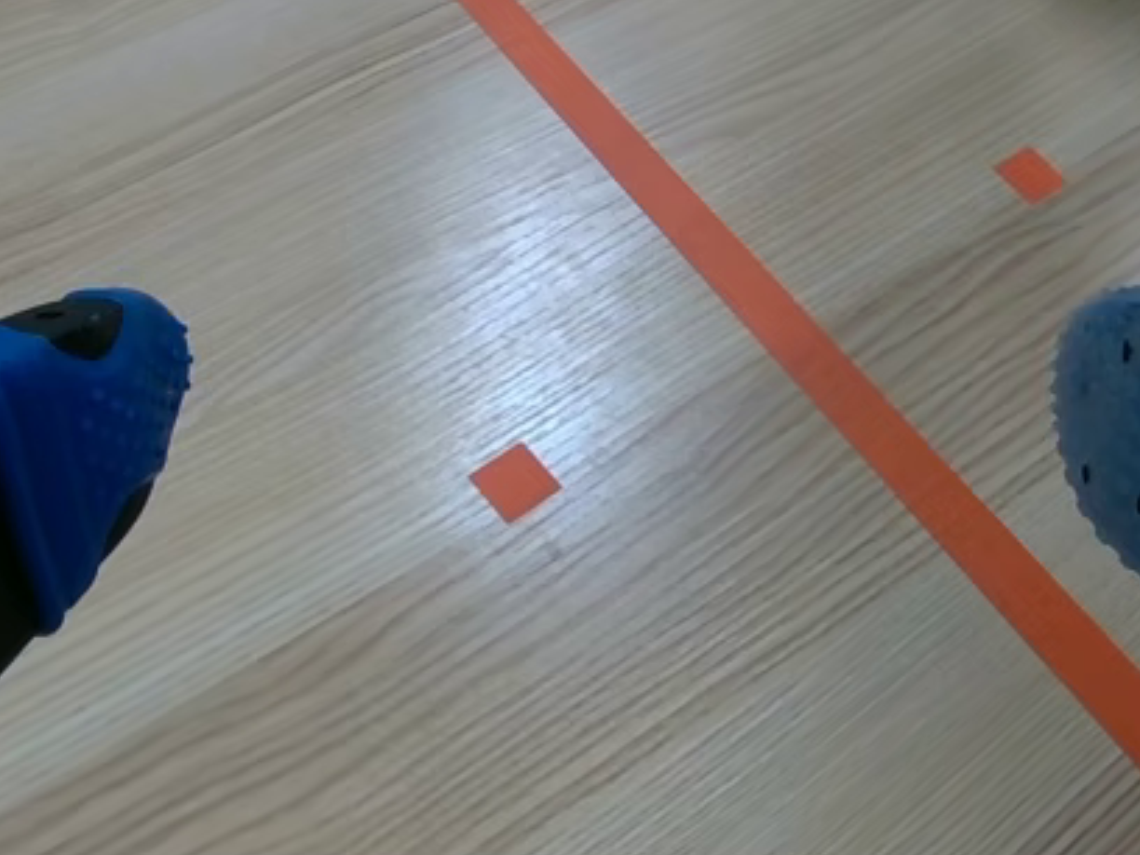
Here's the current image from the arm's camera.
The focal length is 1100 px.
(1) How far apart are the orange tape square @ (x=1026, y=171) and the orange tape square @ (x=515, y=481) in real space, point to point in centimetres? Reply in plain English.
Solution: Roughly 21.1 centimeters in a straight line.
